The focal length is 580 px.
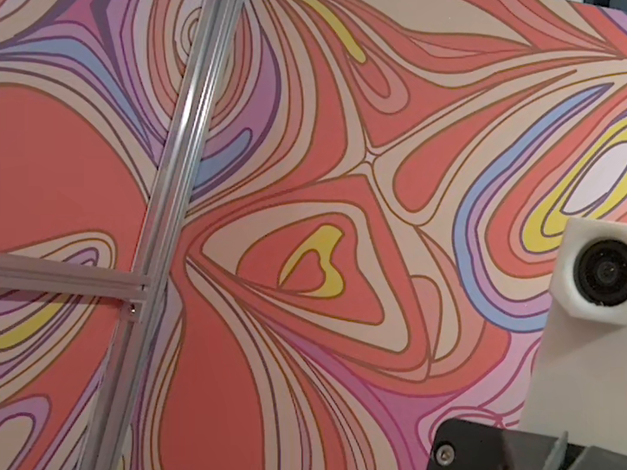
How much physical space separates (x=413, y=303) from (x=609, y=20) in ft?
1.442

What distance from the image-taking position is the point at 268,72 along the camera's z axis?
898 millimetres

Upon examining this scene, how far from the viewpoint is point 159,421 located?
0.884 m

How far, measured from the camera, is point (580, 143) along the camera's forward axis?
70.6cm

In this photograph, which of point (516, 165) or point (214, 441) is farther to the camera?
point (214, 441)

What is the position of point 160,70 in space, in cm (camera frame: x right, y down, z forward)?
(-18.2, -19.8, 88.3)

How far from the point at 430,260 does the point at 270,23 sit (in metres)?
0.395

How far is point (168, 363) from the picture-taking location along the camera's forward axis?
89.2 cm

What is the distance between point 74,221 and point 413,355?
42.4cm

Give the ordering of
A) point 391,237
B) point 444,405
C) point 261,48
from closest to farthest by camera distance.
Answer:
1. point 444,405
2. point 391,237
3. point 261,48

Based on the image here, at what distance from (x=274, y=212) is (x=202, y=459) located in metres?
0.328

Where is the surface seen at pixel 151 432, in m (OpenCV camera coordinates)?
(-0.206, 0.256, 0.886)

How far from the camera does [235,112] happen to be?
2.983 ft

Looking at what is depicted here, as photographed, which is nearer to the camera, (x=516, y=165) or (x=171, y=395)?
(x=516, y=165)

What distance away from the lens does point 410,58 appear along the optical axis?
816 mm

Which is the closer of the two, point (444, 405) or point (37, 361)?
point (444, 405)

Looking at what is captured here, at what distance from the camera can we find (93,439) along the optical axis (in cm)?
89.5

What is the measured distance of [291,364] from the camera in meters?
0.823

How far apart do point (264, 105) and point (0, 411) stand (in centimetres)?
46.3

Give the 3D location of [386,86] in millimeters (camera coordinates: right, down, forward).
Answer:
(105, -190, 825)

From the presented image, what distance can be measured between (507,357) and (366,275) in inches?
8.52

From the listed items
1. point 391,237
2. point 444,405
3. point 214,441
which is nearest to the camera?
point 444,405

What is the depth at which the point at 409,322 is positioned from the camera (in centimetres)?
76.7
